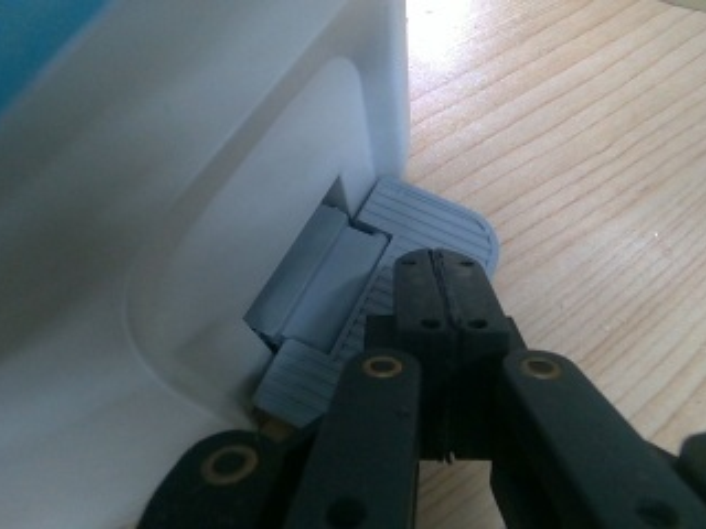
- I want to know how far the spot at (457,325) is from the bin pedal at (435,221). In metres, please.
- Roughly 0.043 metres in a straight line.
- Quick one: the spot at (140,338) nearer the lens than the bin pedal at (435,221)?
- Yes.
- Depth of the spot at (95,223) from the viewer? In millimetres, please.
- Depth: 53 millimetres.
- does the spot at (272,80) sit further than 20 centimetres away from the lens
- No.
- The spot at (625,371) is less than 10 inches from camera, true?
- Yes.
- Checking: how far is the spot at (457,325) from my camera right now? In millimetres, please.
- Looks like 78 millimetres.
